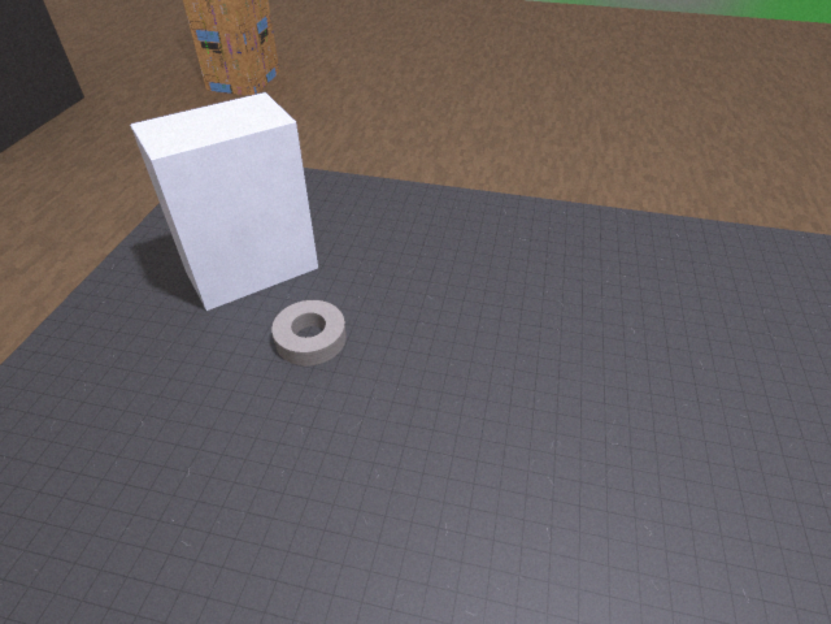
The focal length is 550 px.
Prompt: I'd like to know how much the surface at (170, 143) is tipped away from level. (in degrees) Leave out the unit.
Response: 0

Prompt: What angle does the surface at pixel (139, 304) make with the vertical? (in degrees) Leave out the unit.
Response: 90

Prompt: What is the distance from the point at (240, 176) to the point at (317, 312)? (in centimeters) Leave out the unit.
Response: 13.9

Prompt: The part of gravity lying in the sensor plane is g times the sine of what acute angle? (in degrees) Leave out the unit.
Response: 45

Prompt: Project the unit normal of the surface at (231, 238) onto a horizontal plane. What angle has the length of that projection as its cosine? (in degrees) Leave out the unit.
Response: 0

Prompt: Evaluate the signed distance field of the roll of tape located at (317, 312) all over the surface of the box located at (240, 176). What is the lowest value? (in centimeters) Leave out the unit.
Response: 5.6

